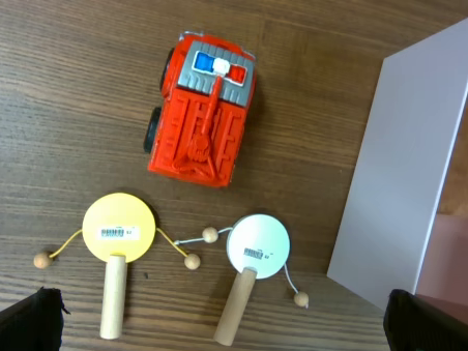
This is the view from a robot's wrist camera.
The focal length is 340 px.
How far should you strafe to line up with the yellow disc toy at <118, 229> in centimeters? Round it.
8cm left.

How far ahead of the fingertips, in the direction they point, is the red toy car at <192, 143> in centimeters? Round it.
Approx. 10cm.

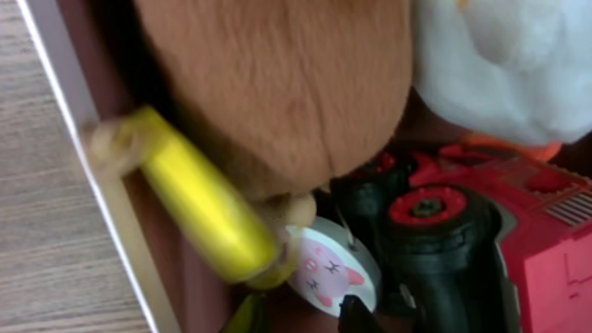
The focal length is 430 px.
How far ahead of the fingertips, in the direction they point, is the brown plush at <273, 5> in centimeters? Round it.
Approx. 2cm.

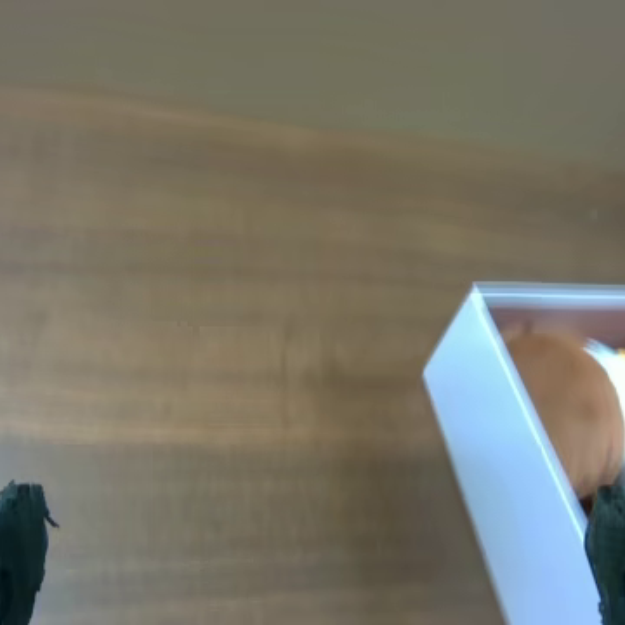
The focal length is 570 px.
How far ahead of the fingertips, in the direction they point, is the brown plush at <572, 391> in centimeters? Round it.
Approx. 19cm.

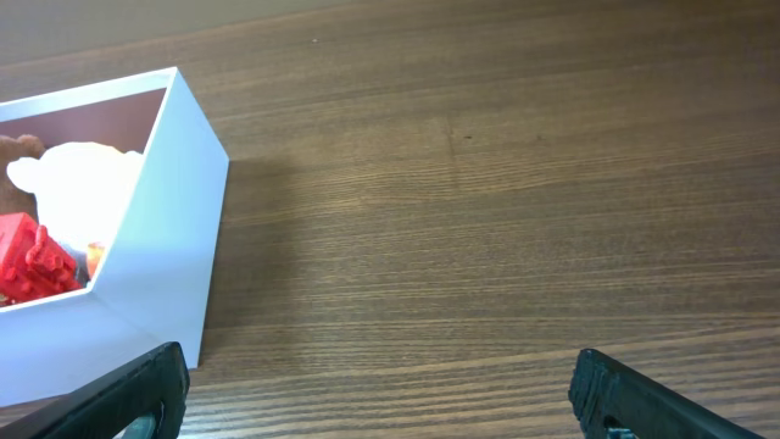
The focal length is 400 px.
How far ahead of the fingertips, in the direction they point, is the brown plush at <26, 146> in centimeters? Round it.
Approx. 21cm.

